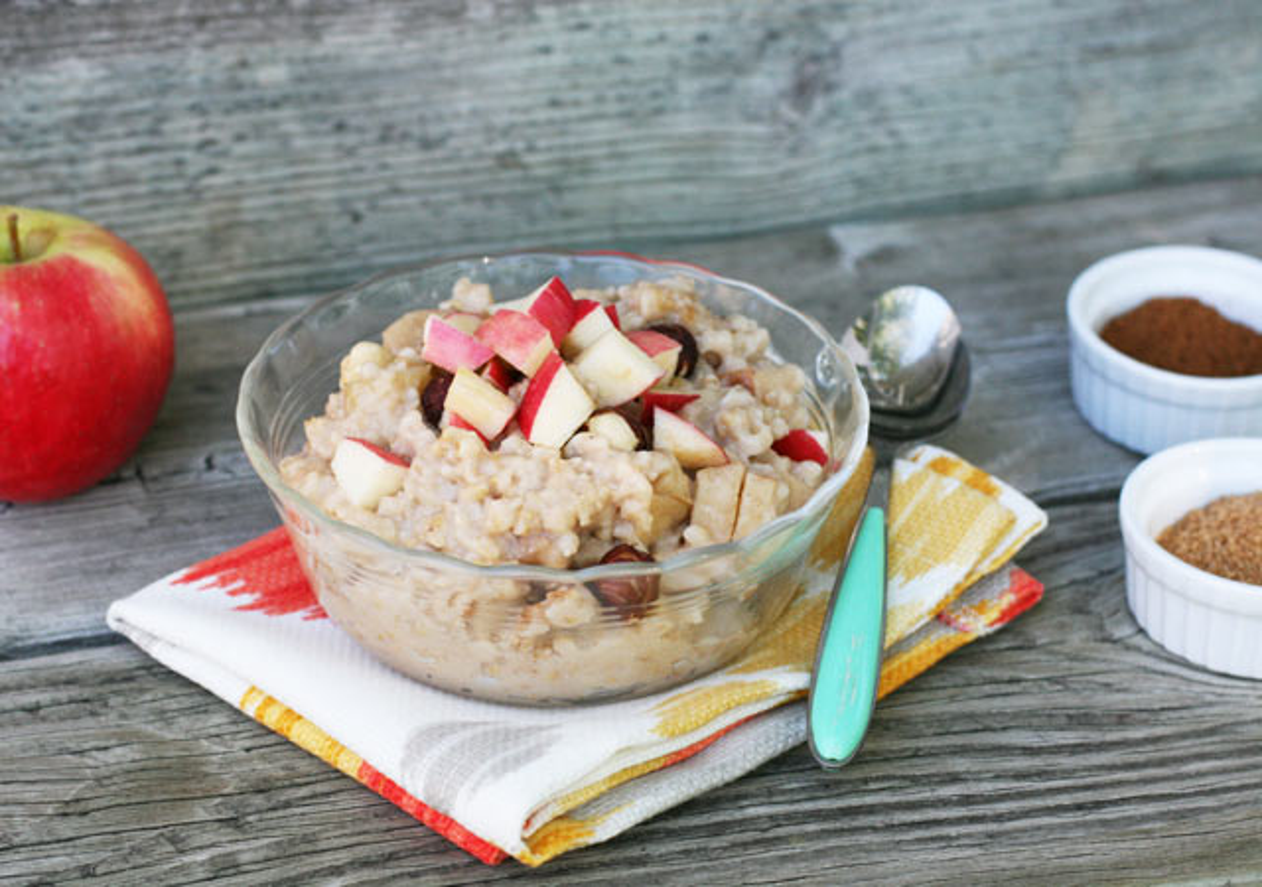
**Question:** Check whether the distance from the camera to the bowl of oatmeal near <557, 466> exceeds 100 cm. Yes or no?
**Answer:** no

**Question:** Find the depth of the silver spoon near <902, 409>.
**Answer:** 64.0 cm

**Question:** which of the spot at <578, 115> and the clear glass bowl rim does the camera see from farther away
**Answer:** the spot at <578, 115>

**Question:** Is the folded napkin less than 70 cm away from where the picture was taken? Yes or no?
**Answer:** yes

**Question:** Compare the spot at <933, 196> with the diced apple piece near <553, 405>: which one is closer to the camera?
**Answer:** the diced apple piece near <553, 405>

**Question:** How much is the distance from the clear glass bowl rim near <539, 570> to the folded napkin near <580, 746>?
**Answer:** 5.0 cm

**Question:** Is the glass bowl near <503, 602> in excess of 90 cm from the lens? Yes or no?
**Answer:** no

